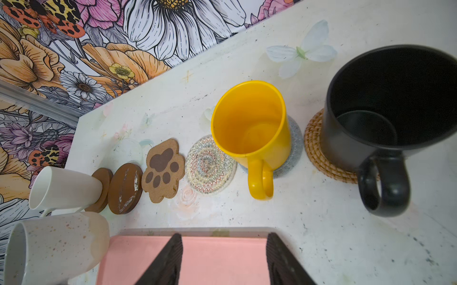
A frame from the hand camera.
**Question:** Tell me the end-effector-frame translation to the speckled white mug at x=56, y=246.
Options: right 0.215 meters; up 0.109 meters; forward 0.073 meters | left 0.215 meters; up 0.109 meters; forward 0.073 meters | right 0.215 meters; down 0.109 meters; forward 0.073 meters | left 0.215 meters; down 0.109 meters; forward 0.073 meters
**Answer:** left 0.215 meters; down 0.109 meters; forward 0.073 meters

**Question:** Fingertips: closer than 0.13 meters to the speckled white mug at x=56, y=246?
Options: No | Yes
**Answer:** No

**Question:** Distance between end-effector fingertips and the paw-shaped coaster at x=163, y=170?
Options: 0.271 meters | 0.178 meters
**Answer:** 0.271 meters

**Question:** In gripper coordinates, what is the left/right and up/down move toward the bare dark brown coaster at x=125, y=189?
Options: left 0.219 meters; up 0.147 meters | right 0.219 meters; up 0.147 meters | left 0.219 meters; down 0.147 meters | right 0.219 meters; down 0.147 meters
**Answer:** left 0.219 meters; down 0.147 meters

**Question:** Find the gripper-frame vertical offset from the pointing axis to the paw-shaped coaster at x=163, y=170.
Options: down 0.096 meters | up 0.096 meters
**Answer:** down 0.096 meters

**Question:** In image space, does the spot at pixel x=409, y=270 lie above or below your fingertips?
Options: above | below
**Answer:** below

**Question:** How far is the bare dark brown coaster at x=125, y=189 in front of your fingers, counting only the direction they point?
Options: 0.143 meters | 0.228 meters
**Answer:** 0.228 meters

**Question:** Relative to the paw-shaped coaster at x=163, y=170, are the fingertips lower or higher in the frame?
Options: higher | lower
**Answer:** lower

